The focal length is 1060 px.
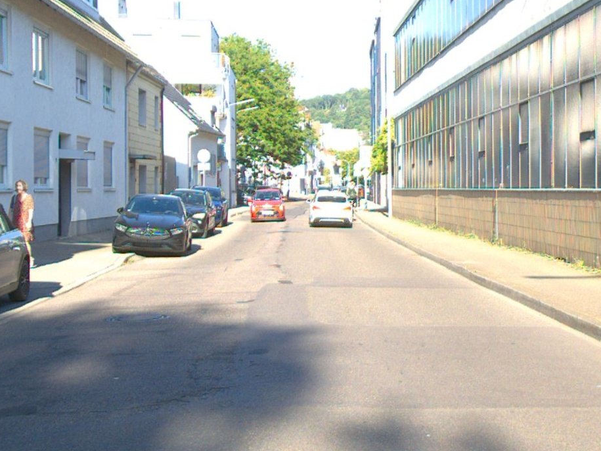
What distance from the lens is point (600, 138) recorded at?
1841 centimetres

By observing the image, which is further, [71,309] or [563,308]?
[71,309]

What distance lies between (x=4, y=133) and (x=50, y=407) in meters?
19.2

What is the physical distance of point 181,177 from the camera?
58449 millimetres

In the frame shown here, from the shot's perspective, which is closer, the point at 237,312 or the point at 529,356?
the point at 529,356

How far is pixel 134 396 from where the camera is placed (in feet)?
27.6

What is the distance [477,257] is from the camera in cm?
2317

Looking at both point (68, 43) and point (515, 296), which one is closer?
point (515, 296)

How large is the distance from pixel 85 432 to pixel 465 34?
25658 millimetres

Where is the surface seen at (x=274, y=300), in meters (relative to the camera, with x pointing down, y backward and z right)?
(1.01, -15.09, -0.37)

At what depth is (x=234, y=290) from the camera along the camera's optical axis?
55.8 feet

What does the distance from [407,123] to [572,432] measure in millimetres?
39751

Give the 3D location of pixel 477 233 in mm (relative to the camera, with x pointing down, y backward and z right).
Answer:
(217, -29314, 4944)

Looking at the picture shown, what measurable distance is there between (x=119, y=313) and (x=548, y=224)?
10.4m

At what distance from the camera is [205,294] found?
1674cm

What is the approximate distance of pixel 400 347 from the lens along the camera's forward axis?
10.5 metres

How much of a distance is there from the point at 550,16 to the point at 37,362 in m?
14.5

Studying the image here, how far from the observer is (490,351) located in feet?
33.6

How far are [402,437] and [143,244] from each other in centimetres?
1954

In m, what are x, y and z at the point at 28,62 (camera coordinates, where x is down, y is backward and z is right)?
(-4.02, -27.91, -7.04)

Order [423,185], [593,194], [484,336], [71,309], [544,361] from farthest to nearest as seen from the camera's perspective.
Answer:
1. [423,185]
2. [593,194]
3. [71,309]
4. [484,336]
5. [544,361]

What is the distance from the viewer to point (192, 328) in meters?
12.4

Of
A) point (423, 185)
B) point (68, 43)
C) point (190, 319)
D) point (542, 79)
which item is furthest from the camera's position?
point (423, 185)
